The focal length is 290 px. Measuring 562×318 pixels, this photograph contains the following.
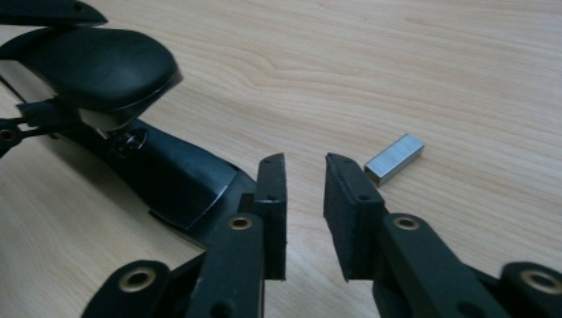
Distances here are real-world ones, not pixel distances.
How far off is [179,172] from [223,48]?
0.155 meters

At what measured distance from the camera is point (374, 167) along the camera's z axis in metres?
0.160

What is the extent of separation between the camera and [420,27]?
9.78 inches

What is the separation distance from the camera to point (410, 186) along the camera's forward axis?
16.0 centimetres

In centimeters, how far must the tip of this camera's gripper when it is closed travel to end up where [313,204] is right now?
5.5

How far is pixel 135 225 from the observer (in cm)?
17.2

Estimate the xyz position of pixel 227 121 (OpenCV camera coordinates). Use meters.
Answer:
(-0.040, -0.028, 0.215)

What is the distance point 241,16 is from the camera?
31.0 centimetres

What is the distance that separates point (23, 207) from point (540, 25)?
40.5cm

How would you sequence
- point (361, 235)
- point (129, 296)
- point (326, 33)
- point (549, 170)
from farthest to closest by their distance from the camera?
1. point (326, 33)
2. point (549, 170)
3. point (361, 235)
4. point (129, 296)

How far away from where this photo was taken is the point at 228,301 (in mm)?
48

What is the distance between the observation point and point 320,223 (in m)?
0.155

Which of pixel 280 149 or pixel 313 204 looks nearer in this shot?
pixel 313 204

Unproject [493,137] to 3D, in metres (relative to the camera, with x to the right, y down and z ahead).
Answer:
(0.127, -0.013, 0.171)

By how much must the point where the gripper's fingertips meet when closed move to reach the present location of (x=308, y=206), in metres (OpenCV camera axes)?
(0.007, 0.020, 0.051)

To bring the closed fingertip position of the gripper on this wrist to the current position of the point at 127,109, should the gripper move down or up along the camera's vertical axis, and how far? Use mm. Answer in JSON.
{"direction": "up", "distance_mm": 22}

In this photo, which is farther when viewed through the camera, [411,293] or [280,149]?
[280,149]

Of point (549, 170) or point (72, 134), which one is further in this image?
point (72, 134)

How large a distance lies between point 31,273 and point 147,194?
0.260 feet

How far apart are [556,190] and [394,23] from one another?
0.182 meters

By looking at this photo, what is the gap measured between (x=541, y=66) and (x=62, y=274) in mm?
331

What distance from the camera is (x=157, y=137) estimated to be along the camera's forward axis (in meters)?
0.195

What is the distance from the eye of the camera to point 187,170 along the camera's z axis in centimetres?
17.3

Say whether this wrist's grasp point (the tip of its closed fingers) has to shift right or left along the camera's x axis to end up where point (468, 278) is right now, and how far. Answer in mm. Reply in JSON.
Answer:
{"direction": "right", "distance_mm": 25}

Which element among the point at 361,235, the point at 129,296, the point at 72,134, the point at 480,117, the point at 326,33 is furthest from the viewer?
the point at 326,33

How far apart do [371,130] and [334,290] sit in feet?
0.336

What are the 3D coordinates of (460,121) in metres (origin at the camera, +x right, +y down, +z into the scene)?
(0.114, -0.024, 0.182)
